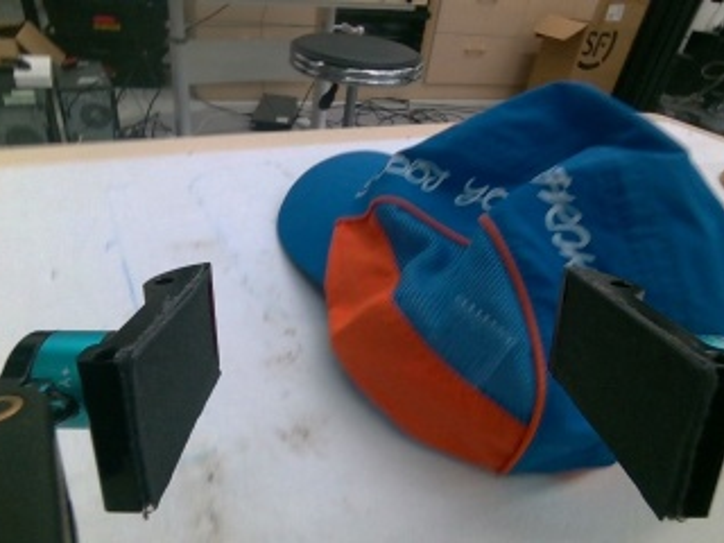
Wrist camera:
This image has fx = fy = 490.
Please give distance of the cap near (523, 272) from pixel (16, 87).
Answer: 59.4 inches
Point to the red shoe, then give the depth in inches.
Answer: The camera can't see the red shoe from here.
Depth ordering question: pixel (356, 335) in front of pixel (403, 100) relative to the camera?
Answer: yes
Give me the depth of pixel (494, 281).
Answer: 6.6 inches
